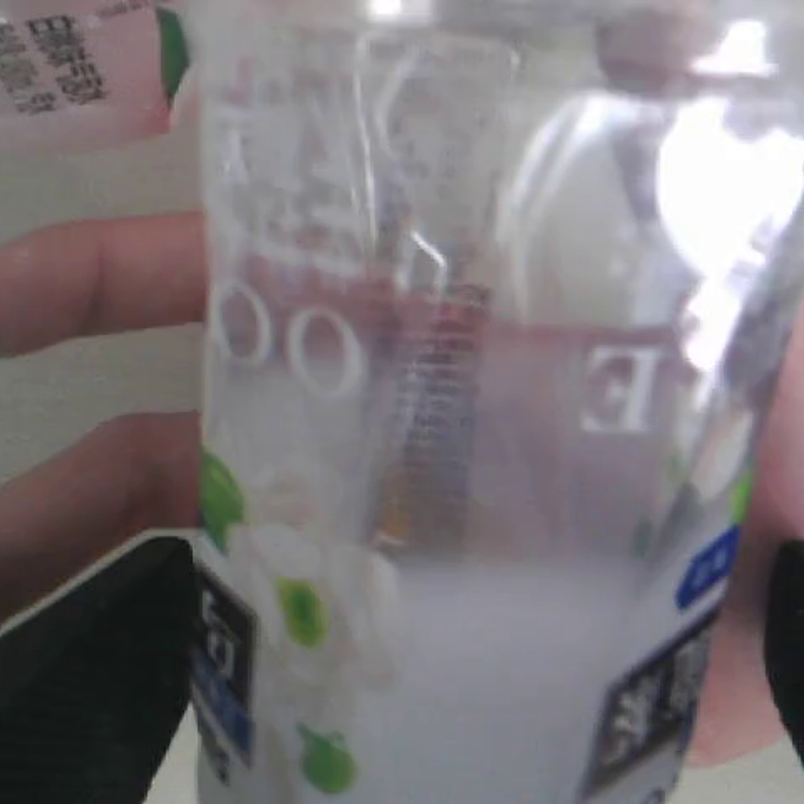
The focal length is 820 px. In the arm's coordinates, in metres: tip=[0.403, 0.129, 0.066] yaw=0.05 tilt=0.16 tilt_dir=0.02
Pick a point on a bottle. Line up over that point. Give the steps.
Bottle: at (51, 76)
Where the gripper would land: (421, 382)
Offset right in the picture: about -0.056 m
Offset up in the picture: about 0.068 m
Picture right, in the arm's axes = (cos(yaw), sin(yaw)) = (cos(0.05), sin(0.05)) = (0.999, 0.050)
Picture up, in the arm's axes = (-sin(yaw), cos(yaw)) = (-0.050, 0.999)
Move = offset right * picture right + offset up * picture up = -0.056 * (0.999, 0.050) + 0.068 * (-0.050, 0.999) = (-0.059, 0.065) m
Target = tip + move = (0.403, 0.129) + (-0.059, 0.065) = (0.344, 0.194) m
Length of the move = sqrt((-0.059)^2 + 0.065^2) = 0.088 m
Lined up to begin with (within 0.02 m)? 0.088 >= 0.02, so no
